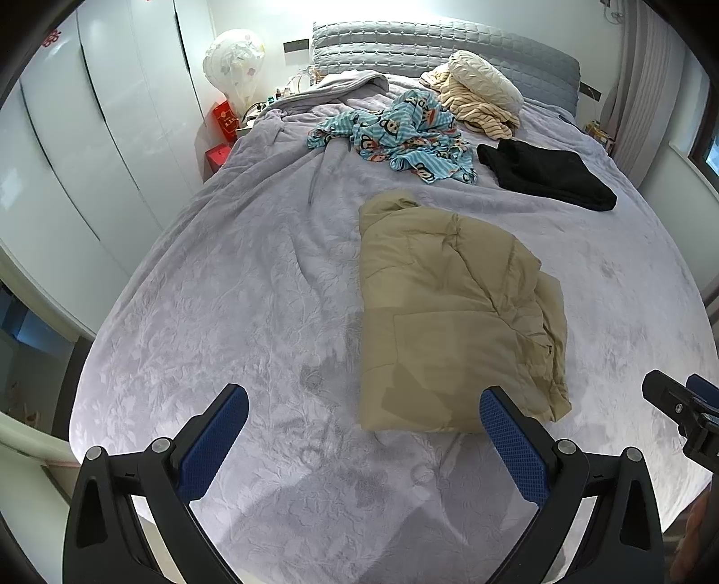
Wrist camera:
Give the 3D distance separating pixel (476, 257) and pixel (413, 225). (Unit: inches)
Answer:
Estimated: 4.1 inches.
What depth would a depth sensor at the camera report for pixel (142, 181) in inches?
Answer:
Approximately 43.6 inches.
Pixel (535, 250) from pixel (127, 247), distance in inches?
Answer:
Roughly 71.7 inches in a straight line.
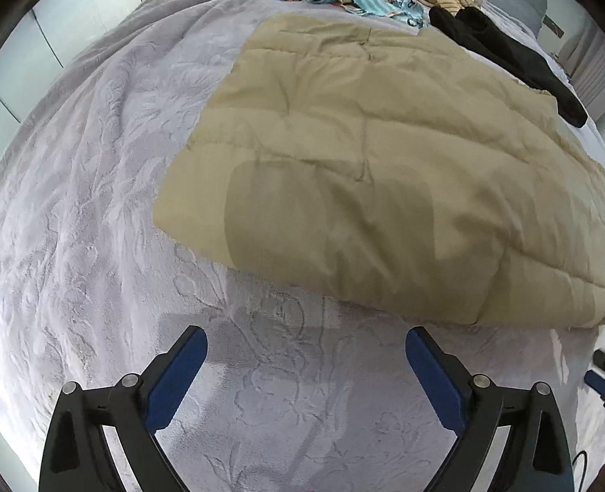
Give the 3D distance separating pixel (354, 395) and pixel (291, 369). (Unit: inches)
Answer:
Estimated: 1.7 inches.
What depth would a depth sensor at the camera report for pixel (358, 229) in inches?
Answer:
Approximately 5.0 inches.
Pixel (236, 48) from pixel (232, 90), distance in inches?
Answer:
Roughly 6.5 inches in a straight line.
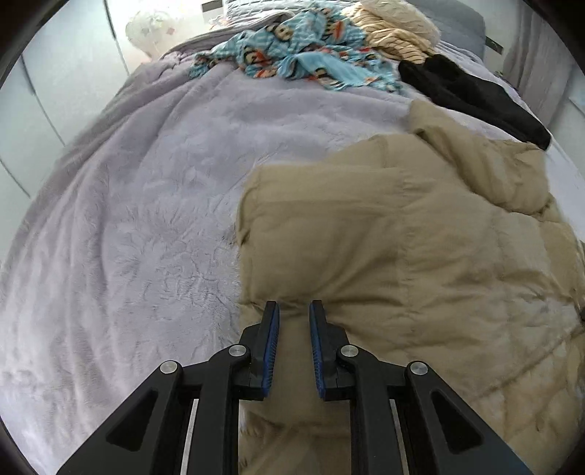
Give the 3D distance separating pixel (258, 168) and pixel (137, 296). (Unit: inches)
Answer:
Estimated: 5.6 inches.
What depth would a depth sensor at the camera report for pixel (401, 103) in inches?
Answer:
Approximately 10.4 inches.
Pixel (255, 284) from pixel (401, 103), distance in inches?
Answer:
Roughly 13.3 inches in a straight line.
